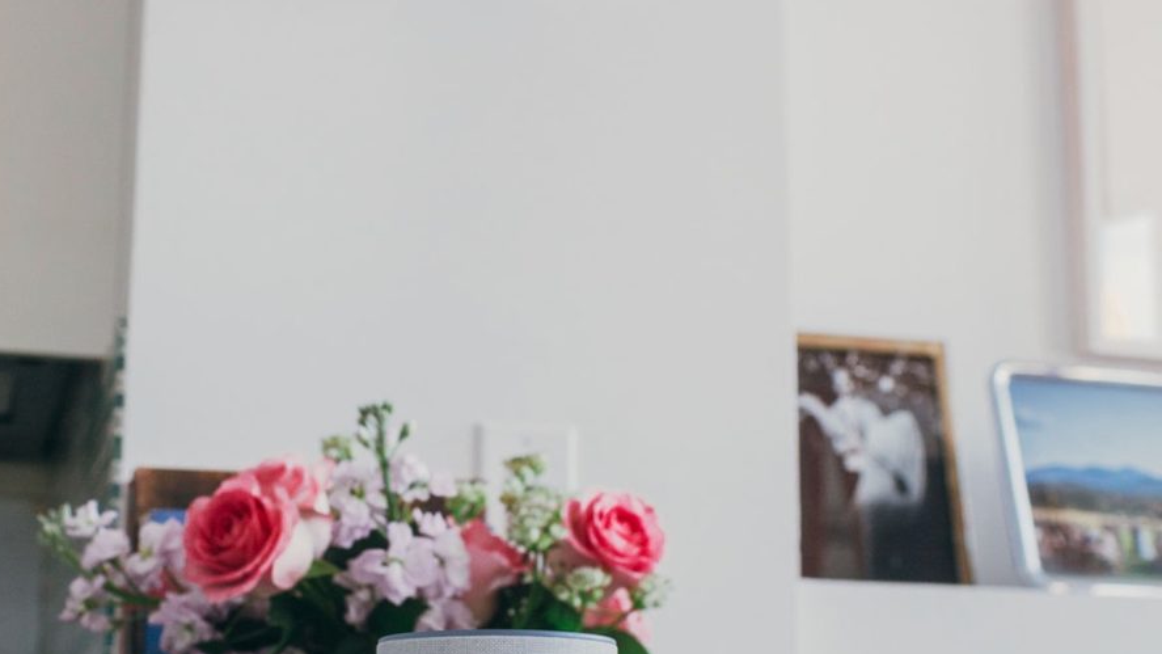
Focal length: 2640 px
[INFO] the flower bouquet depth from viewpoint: 4.0 feet
